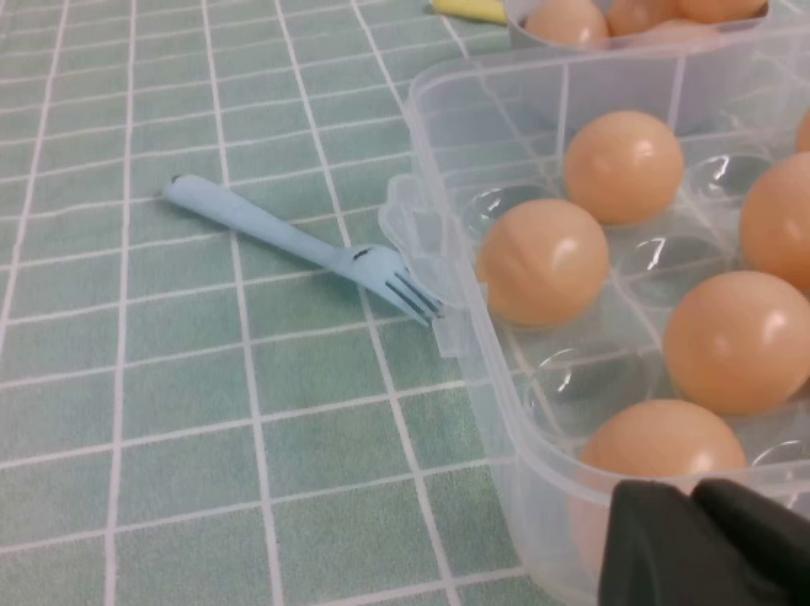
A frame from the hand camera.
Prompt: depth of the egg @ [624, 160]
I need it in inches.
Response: About 12.9 in.

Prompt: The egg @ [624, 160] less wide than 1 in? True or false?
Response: False.

